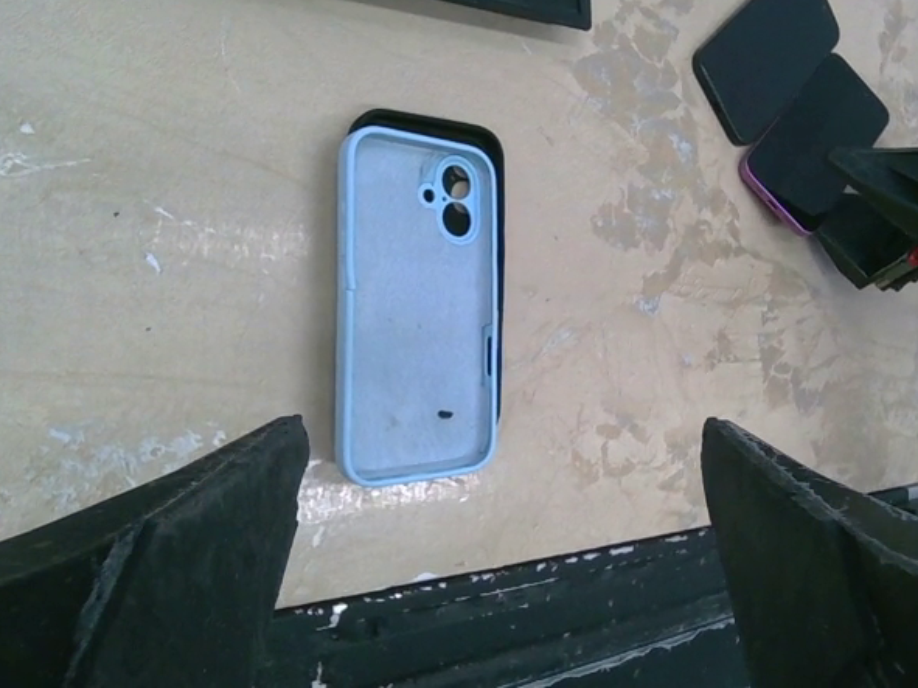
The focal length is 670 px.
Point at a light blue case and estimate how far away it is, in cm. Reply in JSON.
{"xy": [417, 272], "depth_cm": 29.8}
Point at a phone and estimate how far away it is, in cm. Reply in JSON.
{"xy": [760, 58], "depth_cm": 44.2}
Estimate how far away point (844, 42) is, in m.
0.513
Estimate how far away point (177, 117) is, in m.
0.255
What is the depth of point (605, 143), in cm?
37.7
